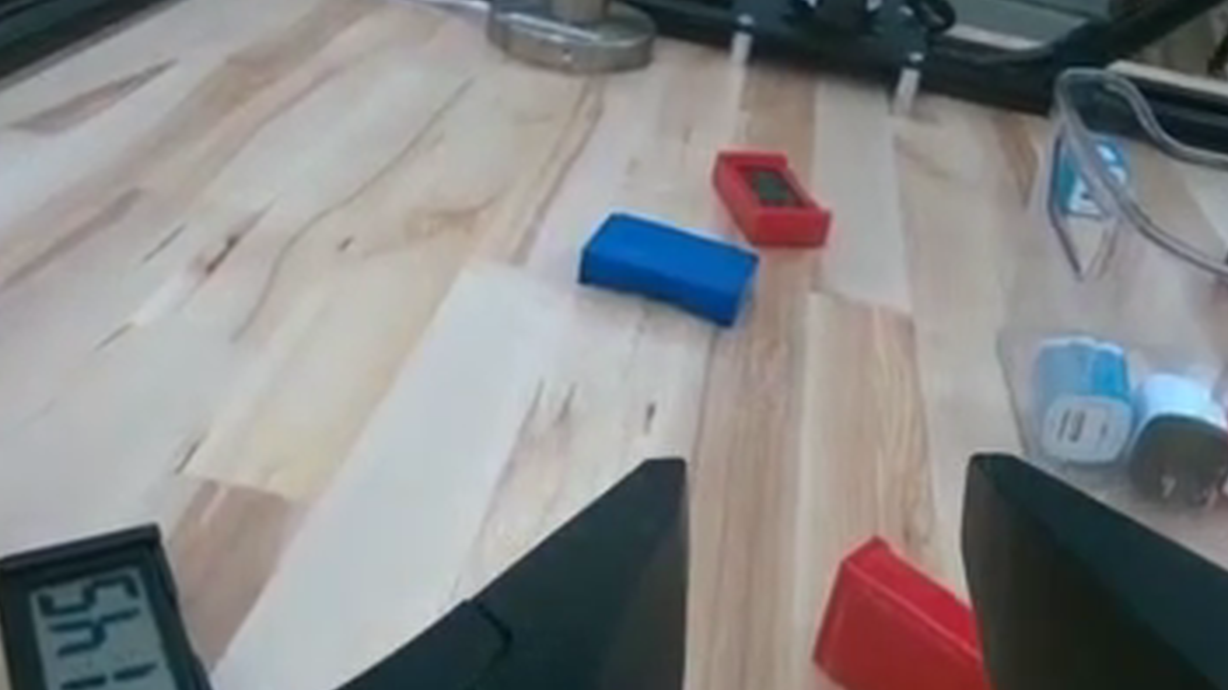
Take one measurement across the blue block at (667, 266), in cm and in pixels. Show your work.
Physical size: about 6.3 cm
Opposite edges: (589, 243), (746, 290)
Apparent size = sqrt((746 - 589)^2 + (290 - 243)^2) = 164 px
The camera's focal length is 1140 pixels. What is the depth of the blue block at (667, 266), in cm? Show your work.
Distance = focal length * physical size / apparent size = 1140 * 6.3 / 164 = 43.8 cm
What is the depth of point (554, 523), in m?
0.319
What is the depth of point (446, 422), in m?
0.348
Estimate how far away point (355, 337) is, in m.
0.378
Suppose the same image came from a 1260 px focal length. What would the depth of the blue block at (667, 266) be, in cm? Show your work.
Distance = focal length * physical size / apparent size = 1260 * 6.3 / 164 = 48.4 cm
